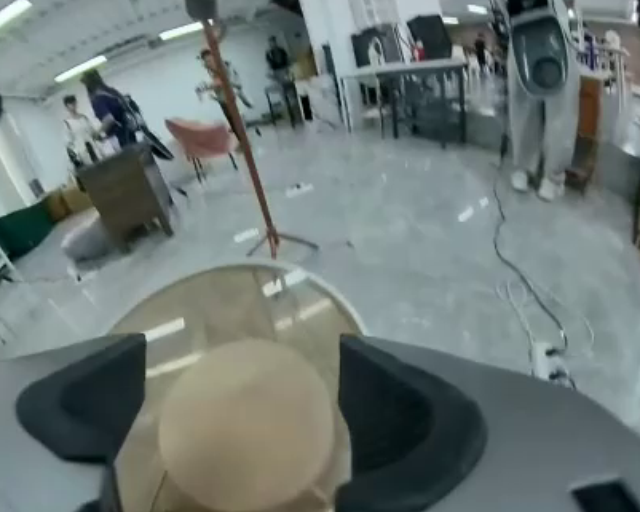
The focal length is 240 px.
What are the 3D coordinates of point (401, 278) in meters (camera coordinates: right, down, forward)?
(0.367, 0.103, 1.126)

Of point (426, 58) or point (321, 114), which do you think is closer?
point (426, 58)

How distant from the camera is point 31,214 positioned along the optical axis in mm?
1719

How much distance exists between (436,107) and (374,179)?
1.401 metres

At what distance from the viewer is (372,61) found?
2547mm

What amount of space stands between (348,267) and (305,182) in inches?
43.33

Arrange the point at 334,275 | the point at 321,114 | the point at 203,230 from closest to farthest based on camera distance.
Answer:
the point at 334,275
the point at 203,230
the point at 321,114

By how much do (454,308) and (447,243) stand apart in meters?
0.407

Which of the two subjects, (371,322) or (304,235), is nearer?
(371,322)

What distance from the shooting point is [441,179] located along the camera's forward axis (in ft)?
5.763

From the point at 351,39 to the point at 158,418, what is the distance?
424.4 centimetres

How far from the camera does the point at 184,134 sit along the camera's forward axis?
2.210m

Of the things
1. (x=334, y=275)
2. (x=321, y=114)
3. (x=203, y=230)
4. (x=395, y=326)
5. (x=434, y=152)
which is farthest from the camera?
(x=321, y=114)

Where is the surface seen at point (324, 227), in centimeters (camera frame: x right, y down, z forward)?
(3.3, -17.5, 150.5)

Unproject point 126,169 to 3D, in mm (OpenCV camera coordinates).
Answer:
(-1307, -577, 1220)

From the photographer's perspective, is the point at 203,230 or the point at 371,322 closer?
the point at 371,322

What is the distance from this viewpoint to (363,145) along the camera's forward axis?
261.6cm

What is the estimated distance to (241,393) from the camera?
0.596 m

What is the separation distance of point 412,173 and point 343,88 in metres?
1.959

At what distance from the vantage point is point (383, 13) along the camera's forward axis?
3.214 m

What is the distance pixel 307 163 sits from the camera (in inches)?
95.54

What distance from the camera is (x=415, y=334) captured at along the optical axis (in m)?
0.912

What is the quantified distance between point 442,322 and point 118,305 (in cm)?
163.3
